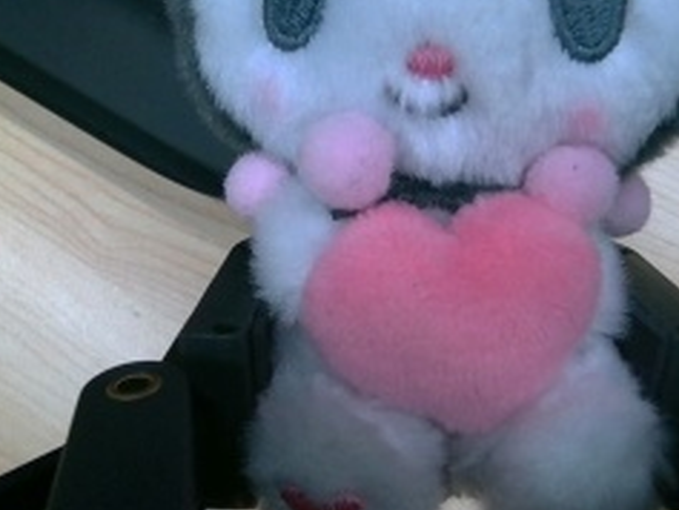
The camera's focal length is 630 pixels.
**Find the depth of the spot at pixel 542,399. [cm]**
That's 6.5 cm.

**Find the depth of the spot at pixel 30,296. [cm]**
That's 25.1 cm.

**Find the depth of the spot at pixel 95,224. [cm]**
That's 24.9 cm.

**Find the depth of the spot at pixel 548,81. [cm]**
That's 6.5 cm.

